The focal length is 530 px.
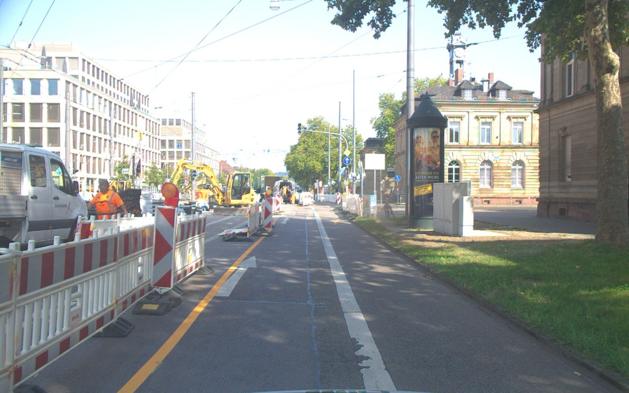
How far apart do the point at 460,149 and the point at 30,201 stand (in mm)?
49022

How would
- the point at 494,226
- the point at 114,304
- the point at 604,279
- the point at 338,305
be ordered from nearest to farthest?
the point at 114,304 < the point at 338,305 < the point at 604,279 < the point at 494,226

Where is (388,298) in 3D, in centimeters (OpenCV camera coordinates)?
(105, 153, 807)

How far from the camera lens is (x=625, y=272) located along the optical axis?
29.2 ft

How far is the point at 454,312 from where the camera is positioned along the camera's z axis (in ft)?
23.3

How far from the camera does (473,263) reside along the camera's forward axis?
1066 cm

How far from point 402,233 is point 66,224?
413 inches

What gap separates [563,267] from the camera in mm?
9604

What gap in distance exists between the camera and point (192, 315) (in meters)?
6.47

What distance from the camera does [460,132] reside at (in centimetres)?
5537

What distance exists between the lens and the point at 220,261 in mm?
11381

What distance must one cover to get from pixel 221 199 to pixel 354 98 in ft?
86.7

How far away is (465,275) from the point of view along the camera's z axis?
30.8ft

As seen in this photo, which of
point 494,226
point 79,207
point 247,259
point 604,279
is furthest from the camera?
point 494,226

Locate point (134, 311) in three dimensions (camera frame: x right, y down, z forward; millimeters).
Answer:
(-2332, 1416, 6670)

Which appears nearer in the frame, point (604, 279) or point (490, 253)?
point (604, 279)

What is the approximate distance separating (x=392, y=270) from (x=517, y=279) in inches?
133

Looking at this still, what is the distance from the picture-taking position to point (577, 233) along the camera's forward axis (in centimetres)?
1641

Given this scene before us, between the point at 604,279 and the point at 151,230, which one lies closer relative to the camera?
the point at 151,230

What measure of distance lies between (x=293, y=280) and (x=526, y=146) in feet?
168

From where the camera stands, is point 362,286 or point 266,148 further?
point 266,148

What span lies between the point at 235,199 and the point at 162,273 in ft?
85.0

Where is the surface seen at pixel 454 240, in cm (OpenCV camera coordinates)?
(399, 133, 1566)
